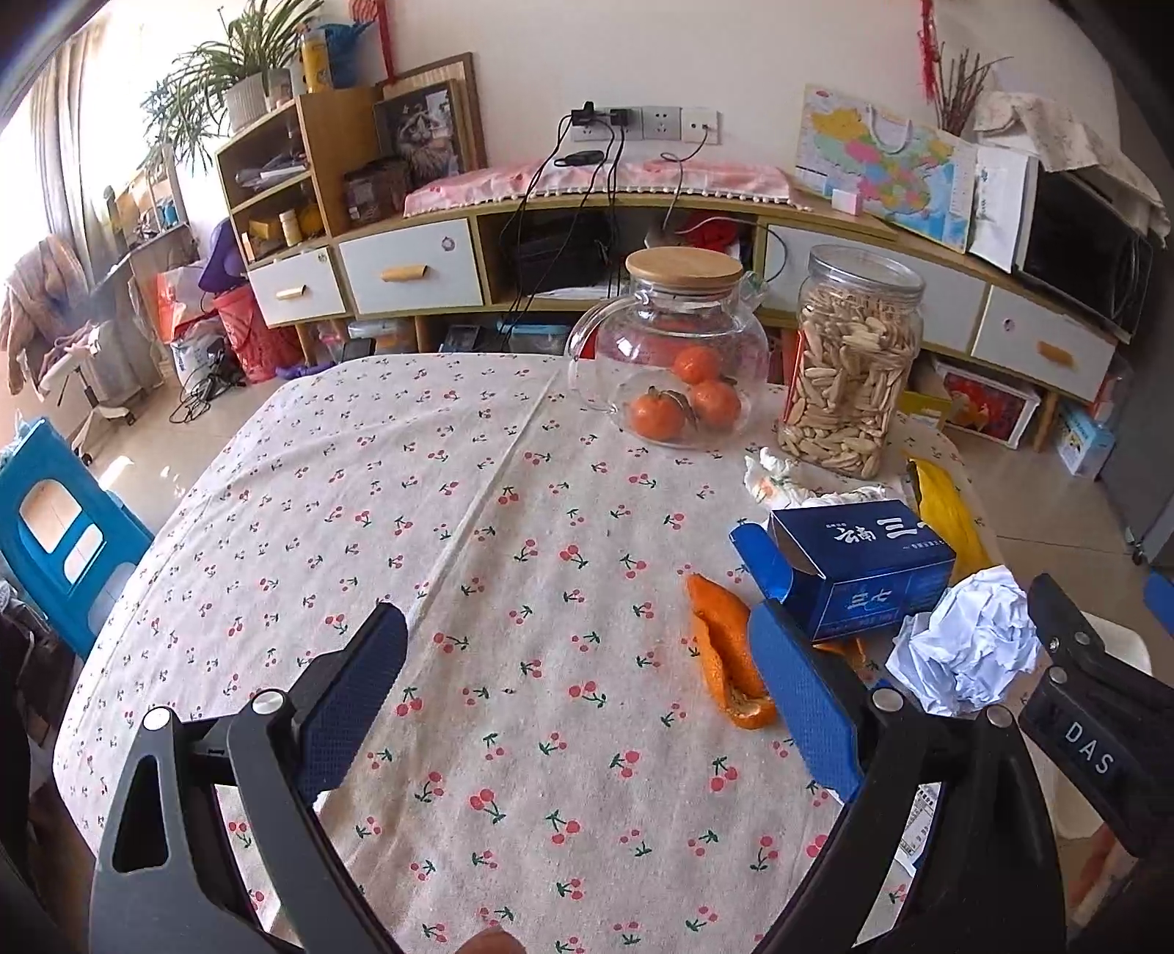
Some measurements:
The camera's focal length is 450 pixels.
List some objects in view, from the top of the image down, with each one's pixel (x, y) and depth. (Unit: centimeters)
picture frame: [420, 128], 84.5 cm
glass jar: [860, 332], 23.5 cm
glass jar: [680, 359], 29.9 cm
crumpled white paper: [773, 481], 26.8 cm
yellow banana peel: [941, 507], 23.9 cm
blue cardboard box: [861, 567], 17.7 cm
orange peel: [720, 618], 21.6 cm
orange peel: [850, 649], 18.9 cm

